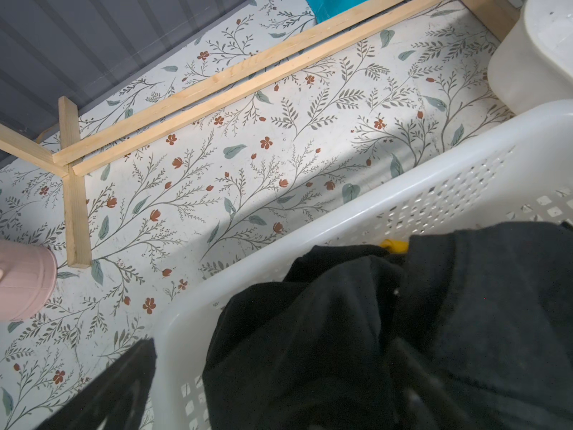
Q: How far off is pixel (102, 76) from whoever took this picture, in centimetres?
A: 38.8
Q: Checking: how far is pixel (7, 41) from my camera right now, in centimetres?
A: 29.5
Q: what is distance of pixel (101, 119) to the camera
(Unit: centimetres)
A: 36.4
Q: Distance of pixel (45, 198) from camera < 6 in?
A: no
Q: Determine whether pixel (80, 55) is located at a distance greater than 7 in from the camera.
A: yes
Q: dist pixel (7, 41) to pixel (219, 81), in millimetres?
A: 294
